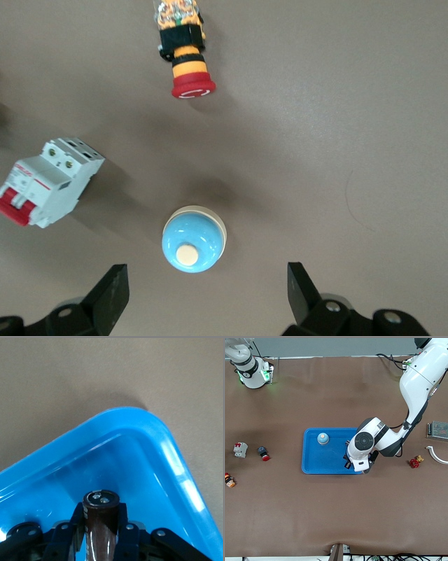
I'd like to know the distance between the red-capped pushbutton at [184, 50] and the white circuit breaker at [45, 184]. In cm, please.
Approximately 15.4 centimeters.
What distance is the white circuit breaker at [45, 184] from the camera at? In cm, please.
Approximately 21.4 centimeters.
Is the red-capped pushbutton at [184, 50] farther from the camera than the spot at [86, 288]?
No.
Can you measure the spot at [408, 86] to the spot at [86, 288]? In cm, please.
Approximately 38.5 centimeters.
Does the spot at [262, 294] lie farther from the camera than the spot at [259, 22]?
Yes.
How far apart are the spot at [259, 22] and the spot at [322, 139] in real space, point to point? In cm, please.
Approximately 11.8 centimeters.
